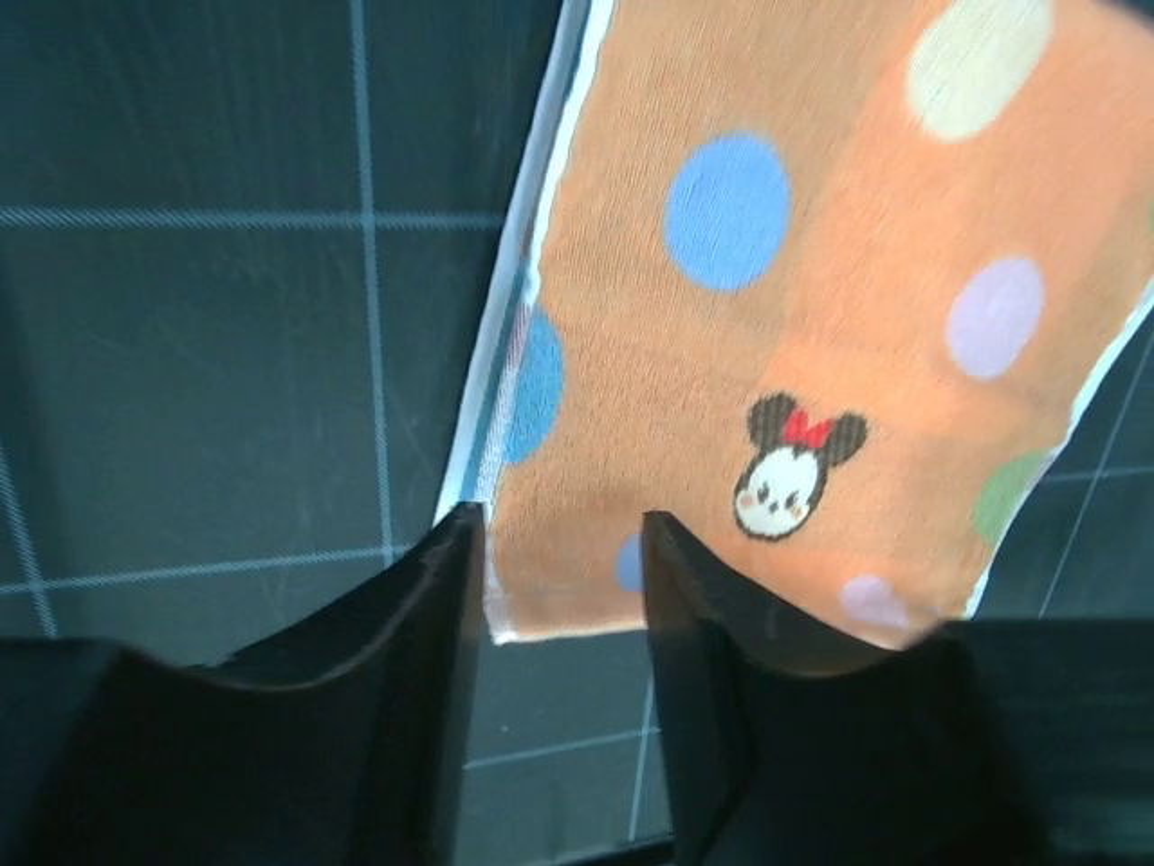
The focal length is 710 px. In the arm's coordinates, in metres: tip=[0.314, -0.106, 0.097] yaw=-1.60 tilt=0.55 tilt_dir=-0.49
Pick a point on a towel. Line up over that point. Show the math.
Towel: pixel (835, 284)
Where the gripper would land: (497, 402)
Gap right in the picture ≈ 0.115 m
Gap up in the picture ≈ 0.031 m
Picture right, in the arm's axes = (cos(yaw), sin(yaw)) = (cos(-1.60), sin(-1.60)) = (-0.029, -1.000)
Picture up, in the arm's axes = (-sin(yaw), cos(yaw)) = (1.000, -0.029)
Move = gap right × picture right + gap up × picture up = 0.115 × (-0.029, -1.000) + 0.031 × (1.000, -0.029) = (0.028, -0.116) m
New position = tip + move = (0.314, -0.106) + (0.028, -0.116) = (0.342, -0.222) m
Length of the move = √(0.028² + (-0.116)²) = 0.119 m
Already lined up (within 0.02 m)? 0.119 ≥ 0.02, so no
